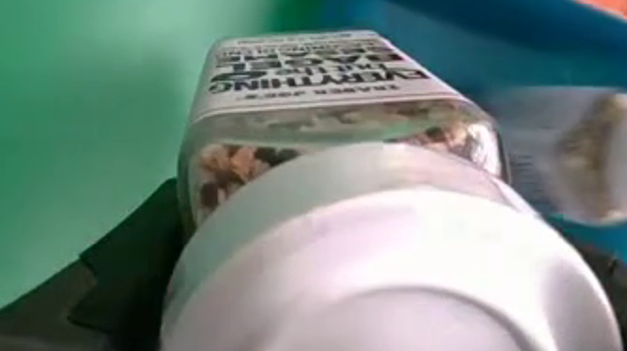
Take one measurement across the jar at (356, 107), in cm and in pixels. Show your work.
Physical size ≈ 3.9 cm
Endpoints: (184, 139), (452, 90)
Apparent size = √((452 − 184)² + (139 − 90)²) = 272 px
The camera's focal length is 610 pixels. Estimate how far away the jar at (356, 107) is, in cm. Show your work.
Distance = focal length × physical size ÷ apparent size = 610 × 3.9 ÷ 272 = 8.7 cm
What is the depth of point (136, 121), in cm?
24.9
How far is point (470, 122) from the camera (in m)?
0.079
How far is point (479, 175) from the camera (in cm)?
6.3
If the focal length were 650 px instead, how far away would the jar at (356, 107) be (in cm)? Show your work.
Distance = focal length × physical size ÷ apparent size = 650 × 3.9 ÷ 272 = 9.3 cm
